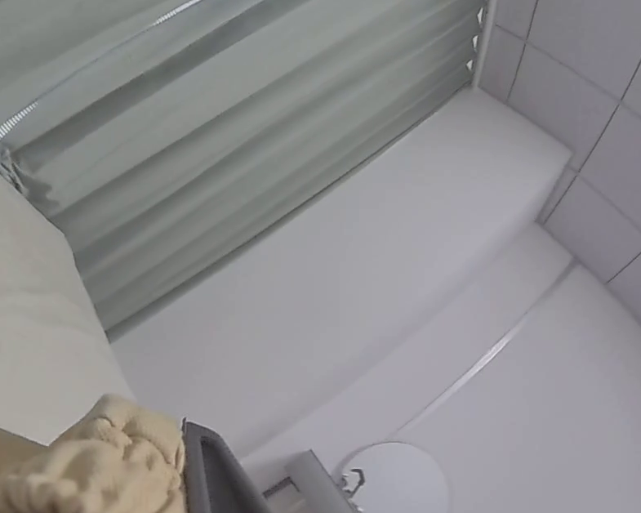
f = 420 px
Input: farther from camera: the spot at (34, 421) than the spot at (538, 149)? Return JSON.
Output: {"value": false}
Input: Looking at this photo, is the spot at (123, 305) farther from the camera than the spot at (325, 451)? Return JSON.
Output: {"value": false}
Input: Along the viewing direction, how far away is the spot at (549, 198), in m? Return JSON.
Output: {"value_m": 2.93}
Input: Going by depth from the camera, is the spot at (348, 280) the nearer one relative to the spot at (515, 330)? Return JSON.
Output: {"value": true}
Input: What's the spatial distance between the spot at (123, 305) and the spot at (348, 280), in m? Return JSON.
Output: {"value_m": 1.14}
